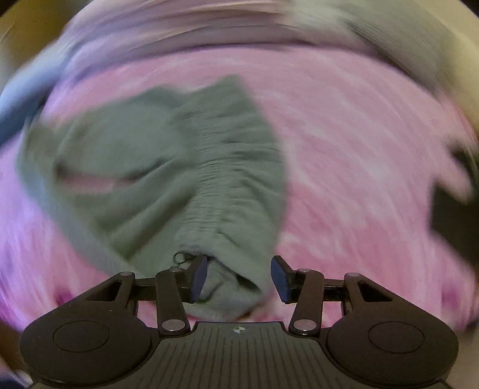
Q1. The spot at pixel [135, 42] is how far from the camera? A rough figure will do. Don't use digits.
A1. fifty-four centimetres

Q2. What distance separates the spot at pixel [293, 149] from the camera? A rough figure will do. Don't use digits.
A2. thirty-eight centimetres

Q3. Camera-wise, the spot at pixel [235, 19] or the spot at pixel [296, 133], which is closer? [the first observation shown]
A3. the spot at pixel [296, 133]

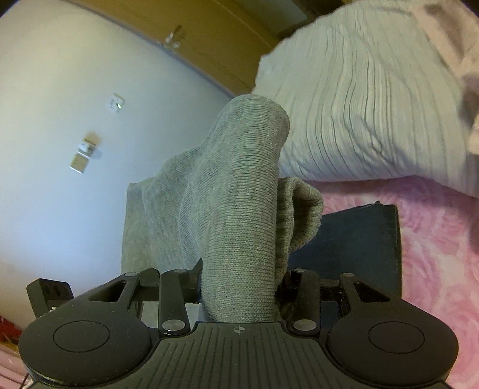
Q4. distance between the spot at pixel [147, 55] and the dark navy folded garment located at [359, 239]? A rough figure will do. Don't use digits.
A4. one hundred forty-six centimetres

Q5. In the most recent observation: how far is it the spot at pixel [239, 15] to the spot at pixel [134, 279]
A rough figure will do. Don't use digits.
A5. one hundred ninety-five centimetres

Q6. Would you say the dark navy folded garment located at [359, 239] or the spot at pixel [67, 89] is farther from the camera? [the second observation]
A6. the spot at pixel [67, 89]

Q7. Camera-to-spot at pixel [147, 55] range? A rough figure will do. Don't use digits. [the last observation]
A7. one hundred eight centimetres

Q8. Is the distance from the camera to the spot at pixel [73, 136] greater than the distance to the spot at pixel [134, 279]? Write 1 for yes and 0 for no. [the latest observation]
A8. 1

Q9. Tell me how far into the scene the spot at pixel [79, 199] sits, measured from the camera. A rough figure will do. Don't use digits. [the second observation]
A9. one hundred two centimetres

